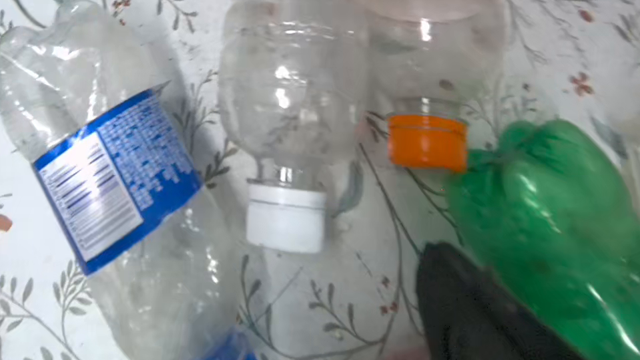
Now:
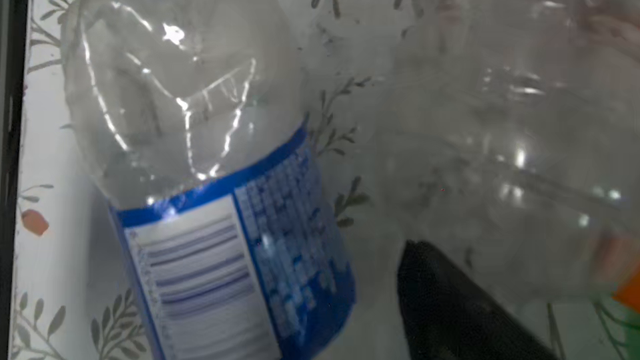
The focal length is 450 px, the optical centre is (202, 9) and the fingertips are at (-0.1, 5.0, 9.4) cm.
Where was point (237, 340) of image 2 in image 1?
[112, 216]
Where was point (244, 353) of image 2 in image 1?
[118, 223]
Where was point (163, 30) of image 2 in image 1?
[50, 51]
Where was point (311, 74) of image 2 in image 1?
[182, 73]
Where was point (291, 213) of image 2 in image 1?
[138, 137]
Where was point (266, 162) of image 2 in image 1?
[116, 109]
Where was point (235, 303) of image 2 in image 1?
[108, 194]
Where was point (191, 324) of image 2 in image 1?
[84, 215]
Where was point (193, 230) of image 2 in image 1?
[76, 157]
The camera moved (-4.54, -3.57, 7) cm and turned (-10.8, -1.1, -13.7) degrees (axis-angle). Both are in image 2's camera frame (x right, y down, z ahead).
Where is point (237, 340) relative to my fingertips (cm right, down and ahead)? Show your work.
In image 1: (112, 216)
Lens distortion: small
With the camera's turn undone = (112, 216) rotated by (10.8, 1.1, 13.7) degrees = (92, 97)
Parallax in y = 97 - 340 = -243 px
Pixels from centre = 97 - 9 = 88 px
Depth = (focal length * move down - pixels from centre * move ahead) / parallax = (450 * (-3.57) - 88 * 7) / (-243) = (-1606.5 - 616) / (-243) = -2222.5 / (-243) = 9.1 cm
Right of the camera: about 0.7 cm
Down from the camera: about 6.2 cm
Offset = (right, down, depth) - fingertips = (0.7, 6.2, 9.1) - (-0.1, 5.0, 9.4) = (0.8, 1.2, -0.3) cm
Between the fingers? maybe
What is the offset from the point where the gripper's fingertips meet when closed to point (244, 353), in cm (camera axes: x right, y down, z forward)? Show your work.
In image 1: (118, 223)
Lens distortion: small
With the camera's turn undone = (118, 223) rotated by (10.8, 1.1, 13.7) degrees = (96, 104)
Parallax in y = 104 - 353 = -249 px
Pixels from centre = 104 - 9 = 95 px
Depth = (focal length * move down - pixels from centre * move ahead) / parallax = (450 * (-3.57) - 95 * 7) / (-249) = (-1606.5 - 665) / (-249) = -2271.5 / (-249) = 9.1 cm
Right of the camera: about 0.9 cm
Down from the camera: about 6.6 cm
Offset = (right, down, depth) - fingertips = (0.9, 6.6, 9.1) - (-0.1, 5.0, 9.4) = (1.0, 1.6, -0.3) cm
Between the fingers? maybe
